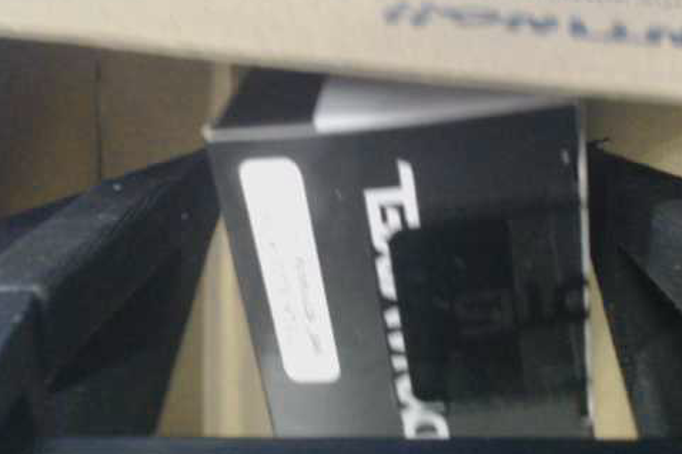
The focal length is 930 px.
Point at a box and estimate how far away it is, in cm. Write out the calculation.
Location: (377, 200)
Edges: (232, 255), (586, 251)
Apparent span = √((586 - 232)² + (255 - 251)²) = 354 px
Physical span ≈ 4.9 cm
Distance from the camera = focal length · physical span / apparent span = 930 · 4.9 / 354 = 12.9 cm
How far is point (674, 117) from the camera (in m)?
0.17
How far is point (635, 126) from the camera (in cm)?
17.0
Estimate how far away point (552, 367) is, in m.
0.12
